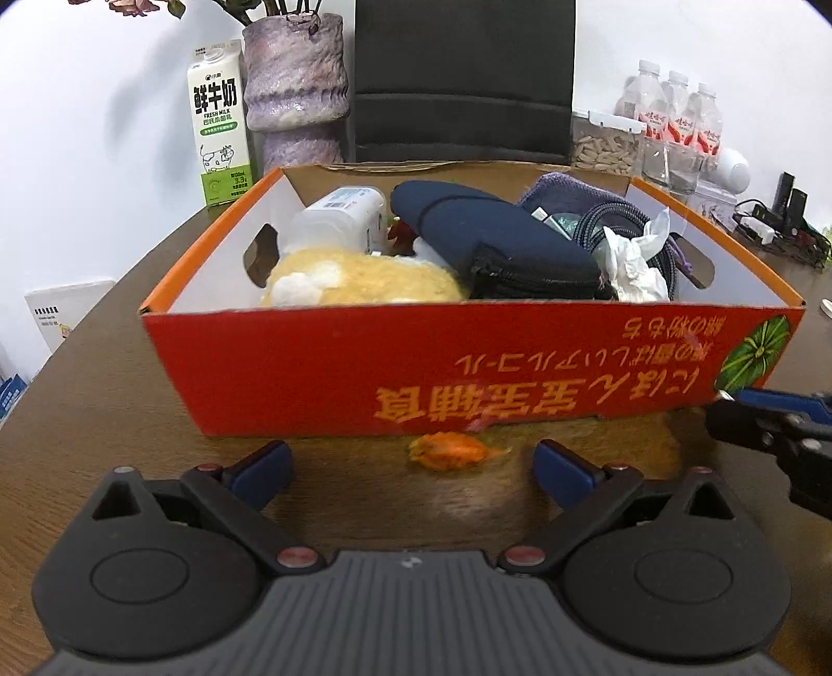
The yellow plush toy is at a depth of 6.3 inches.
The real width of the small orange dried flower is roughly 0.6 inches.
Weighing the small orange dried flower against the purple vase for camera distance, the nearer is the small orange dried flower.
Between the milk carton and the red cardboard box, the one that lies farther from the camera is the milk carton.
